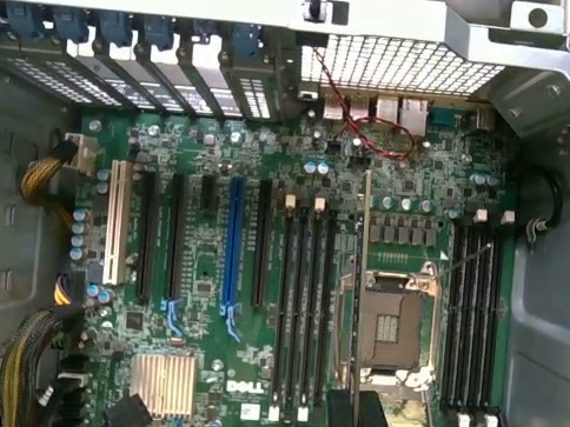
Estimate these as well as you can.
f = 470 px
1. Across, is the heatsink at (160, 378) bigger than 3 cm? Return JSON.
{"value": true}
